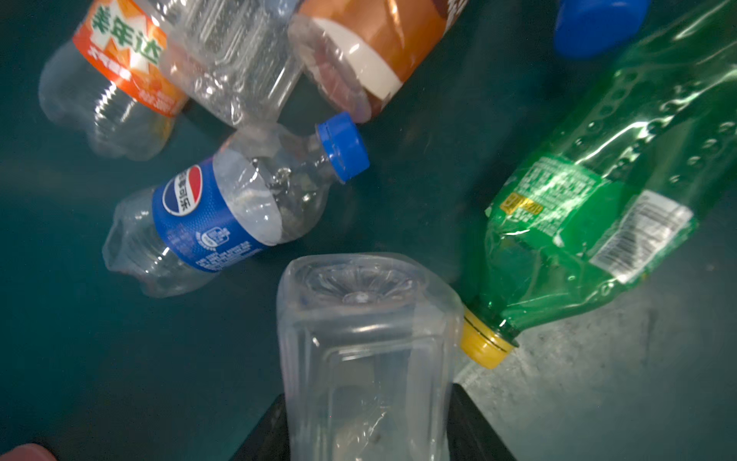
Work out how far the blue-capped bottle located at (244,202) is from the camera's viewpoint. In cm, please. Spell it out.
=> Twelve centimetres
What's your best estimate of how long the blue-capped bottle located at (244,202) is in cm? Spell it out.
=> Fifteen centimetres
distance the orange-label bottle located at (119,39) and the blue-capped bottle located at (244,202)
In cm, please. Spell it out.
=> Eleven centimetres
